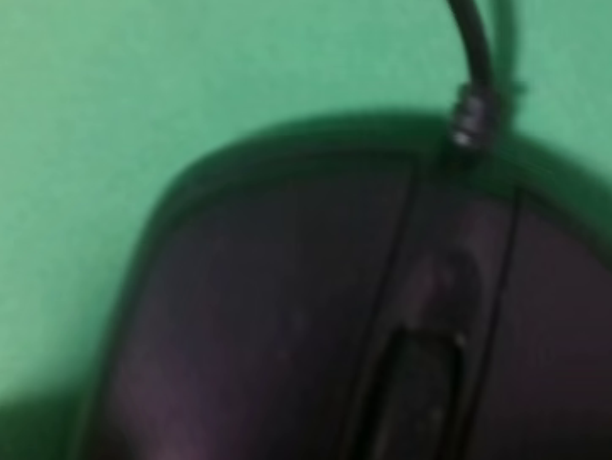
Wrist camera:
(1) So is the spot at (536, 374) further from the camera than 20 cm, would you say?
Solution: No
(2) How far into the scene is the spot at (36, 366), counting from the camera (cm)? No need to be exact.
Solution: About 12 cm from the camera.
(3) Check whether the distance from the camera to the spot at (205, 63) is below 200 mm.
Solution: Yes
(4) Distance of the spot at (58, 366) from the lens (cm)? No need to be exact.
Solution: Roughly 12 cm from the viewpoint.
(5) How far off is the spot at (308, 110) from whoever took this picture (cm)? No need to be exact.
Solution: I'd estimate 11 cm.
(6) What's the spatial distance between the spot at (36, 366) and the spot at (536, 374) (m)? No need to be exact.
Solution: Straight line: 0.06 m.
